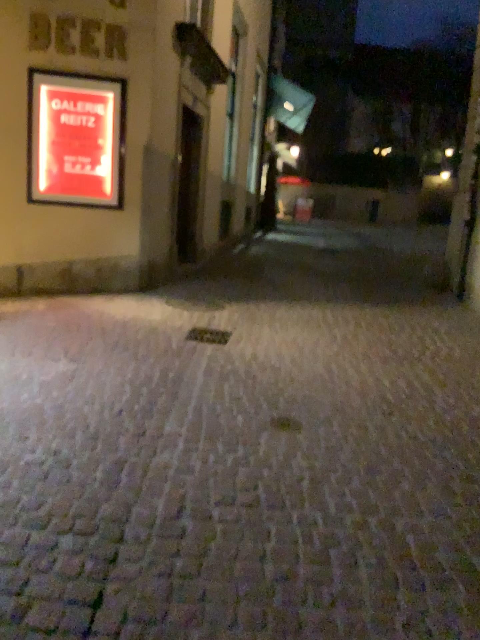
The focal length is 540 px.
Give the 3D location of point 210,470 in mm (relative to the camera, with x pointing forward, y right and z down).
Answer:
(2553, -138, 745)

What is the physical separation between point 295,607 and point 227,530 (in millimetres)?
448

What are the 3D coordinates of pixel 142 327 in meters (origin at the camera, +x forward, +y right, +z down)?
(4.92, -0.88, 0.13)

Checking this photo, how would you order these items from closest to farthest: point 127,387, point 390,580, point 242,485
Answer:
1. point 390,580
2. point 242,485
3. point 127,387

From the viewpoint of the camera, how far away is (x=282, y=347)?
4680 millimetres

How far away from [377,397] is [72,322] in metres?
2.74

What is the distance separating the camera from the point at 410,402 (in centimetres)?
357

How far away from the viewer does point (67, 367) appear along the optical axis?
370cm

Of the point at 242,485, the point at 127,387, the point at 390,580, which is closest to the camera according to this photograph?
the point at 390,580

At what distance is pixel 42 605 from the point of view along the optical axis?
1665 mm

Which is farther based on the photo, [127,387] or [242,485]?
[127,387]

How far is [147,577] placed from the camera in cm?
184

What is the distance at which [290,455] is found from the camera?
9.02 ft

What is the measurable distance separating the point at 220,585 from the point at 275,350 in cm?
287

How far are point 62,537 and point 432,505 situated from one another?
5.08ft

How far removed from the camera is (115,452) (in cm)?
263

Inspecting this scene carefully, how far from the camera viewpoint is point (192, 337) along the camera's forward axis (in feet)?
15.7

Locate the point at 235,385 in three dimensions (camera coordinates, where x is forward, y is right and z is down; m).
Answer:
(3.73, -0.03, 0.50)

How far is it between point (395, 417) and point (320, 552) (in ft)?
4.87

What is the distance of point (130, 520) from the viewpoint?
2129mm

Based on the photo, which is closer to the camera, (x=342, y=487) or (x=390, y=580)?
(x=390, y=580)

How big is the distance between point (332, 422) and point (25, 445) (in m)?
1.69
